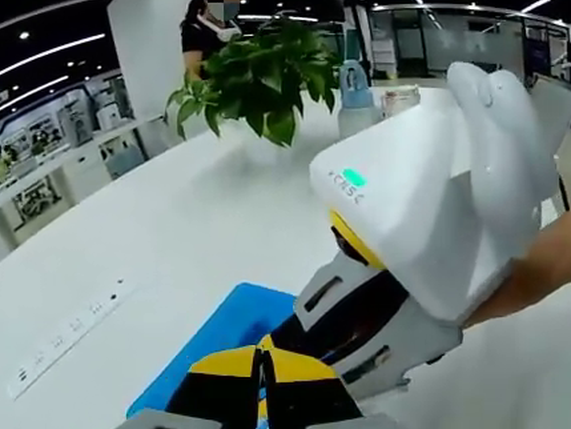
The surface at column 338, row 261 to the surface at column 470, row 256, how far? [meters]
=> 0.086 m.
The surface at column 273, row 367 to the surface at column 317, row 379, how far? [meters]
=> 0.018 m.
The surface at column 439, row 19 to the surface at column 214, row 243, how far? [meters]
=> 5.979 m.
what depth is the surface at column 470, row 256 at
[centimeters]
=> 6.9 cm.
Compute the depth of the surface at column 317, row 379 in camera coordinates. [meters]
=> 0.081 m.
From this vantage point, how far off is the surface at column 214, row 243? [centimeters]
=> 42.7 cm.
